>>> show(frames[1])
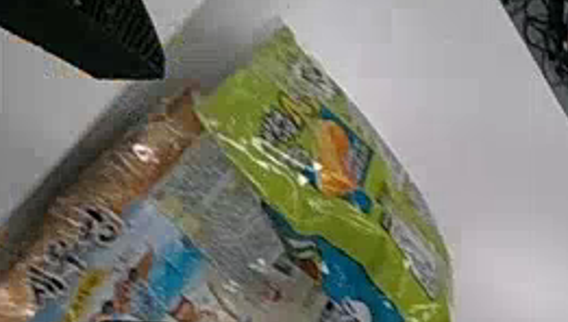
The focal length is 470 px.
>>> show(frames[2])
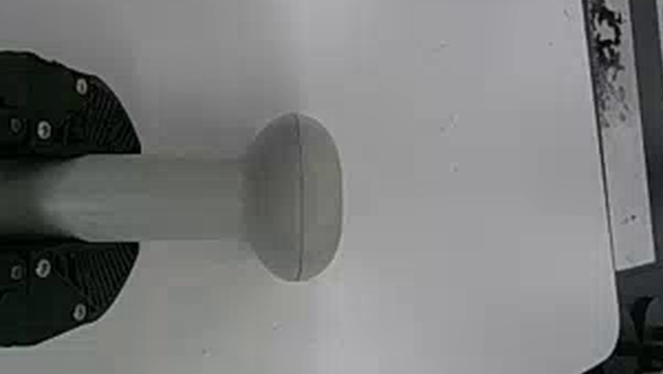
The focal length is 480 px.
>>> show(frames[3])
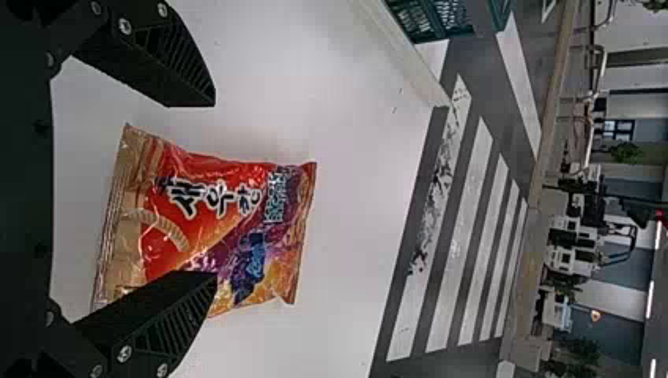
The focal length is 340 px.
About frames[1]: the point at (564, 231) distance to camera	21 inches
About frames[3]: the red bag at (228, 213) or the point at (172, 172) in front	the point at (172, 172)
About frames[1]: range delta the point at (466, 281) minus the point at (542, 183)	-3 inches
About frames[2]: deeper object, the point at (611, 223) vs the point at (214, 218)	the point at (611, 223)
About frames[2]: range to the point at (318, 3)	11 inches
